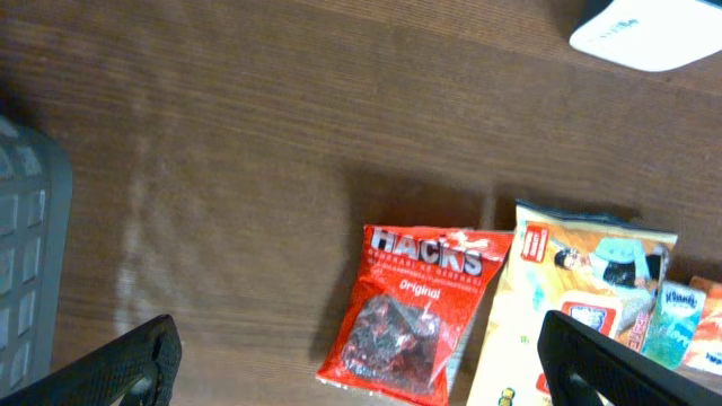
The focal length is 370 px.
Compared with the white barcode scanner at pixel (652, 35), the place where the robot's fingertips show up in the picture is lower.
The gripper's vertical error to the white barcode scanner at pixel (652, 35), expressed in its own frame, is 6.7 centimeters up.
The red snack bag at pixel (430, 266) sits 19.1 centimeters from the gripper's fingertips.
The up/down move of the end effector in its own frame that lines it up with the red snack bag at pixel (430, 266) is 9.3 centimeters down.
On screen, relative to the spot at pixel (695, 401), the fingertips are higher.
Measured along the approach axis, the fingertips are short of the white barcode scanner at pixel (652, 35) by 20.4 centimeters.
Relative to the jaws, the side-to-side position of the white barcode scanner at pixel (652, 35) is 19.9 centimeters right.
